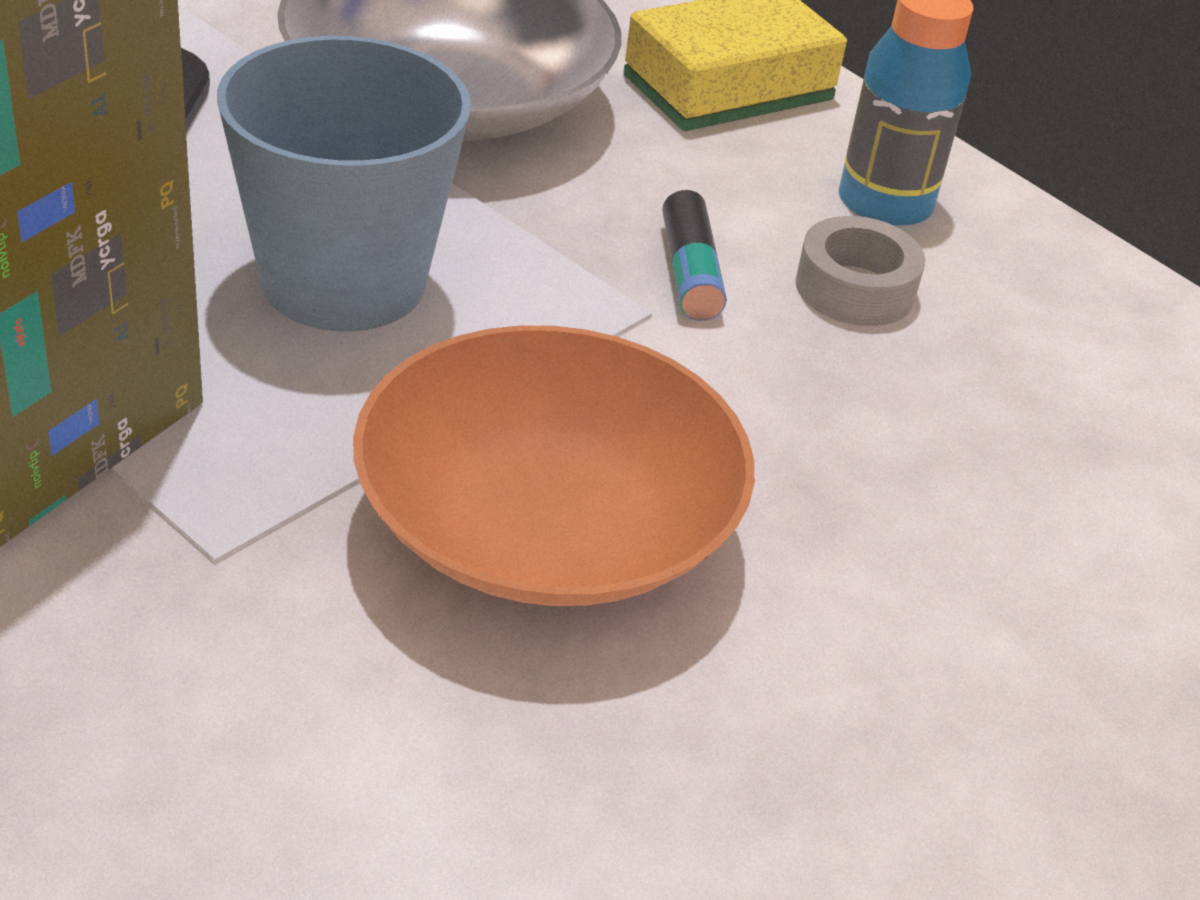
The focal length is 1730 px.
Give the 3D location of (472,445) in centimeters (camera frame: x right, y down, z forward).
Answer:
(-4.4, -0.2, 59.1)

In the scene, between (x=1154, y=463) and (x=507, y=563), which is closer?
(x=507, y=563)

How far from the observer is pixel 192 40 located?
31.08 inches

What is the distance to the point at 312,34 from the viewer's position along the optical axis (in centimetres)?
76.5

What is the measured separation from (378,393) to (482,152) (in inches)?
8.39

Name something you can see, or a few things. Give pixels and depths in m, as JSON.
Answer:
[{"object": "bottle", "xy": [908, 113], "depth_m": 0.702}, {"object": "sponge", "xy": [732, 59], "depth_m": 0.766}]

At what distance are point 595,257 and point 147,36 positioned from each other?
24.1 cm

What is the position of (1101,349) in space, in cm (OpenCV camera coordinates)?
(19.9, -4.0, 68.6)

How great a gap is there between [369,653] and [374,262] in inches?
6.19

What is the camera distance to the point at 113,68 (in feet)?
1.61

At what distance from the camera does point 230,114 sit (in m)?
0.59

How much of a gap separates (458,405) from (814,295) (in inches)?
6.59

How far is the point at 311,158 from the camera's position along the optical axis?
0.58m

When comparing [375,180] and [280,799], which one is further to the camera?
[375,180]

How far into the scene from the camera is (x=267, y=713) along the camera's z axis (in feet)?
1.66

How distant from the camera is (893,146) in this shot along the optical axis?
2.341 ft

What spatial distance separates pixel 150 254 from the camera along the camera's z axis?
54.2 centimetres

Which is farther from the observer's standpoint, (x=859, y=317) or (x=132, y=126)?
(x=859, y=317)
